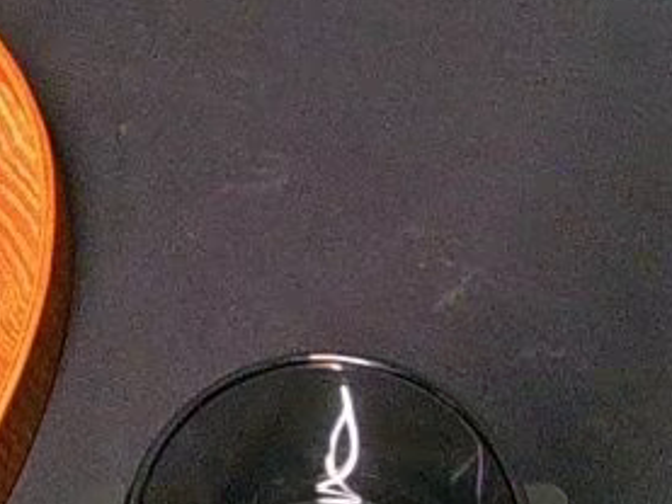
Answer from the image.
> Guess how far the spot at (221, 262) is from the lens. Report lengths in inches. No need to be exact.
Around 10in.
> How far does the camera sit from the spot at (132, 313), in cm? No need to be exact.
Close to 25cm.
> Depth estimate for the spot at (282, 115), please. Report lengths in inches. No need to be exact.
The spot at (282, 115) sits about 12in away.
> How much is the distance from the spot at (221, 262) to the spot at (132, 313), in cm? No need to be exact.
Around 3cm.
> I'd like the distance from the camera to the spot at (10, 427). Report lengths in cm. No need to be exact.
Looks like 22cm.
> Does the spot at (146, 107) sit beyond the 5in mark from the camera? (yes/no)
yes
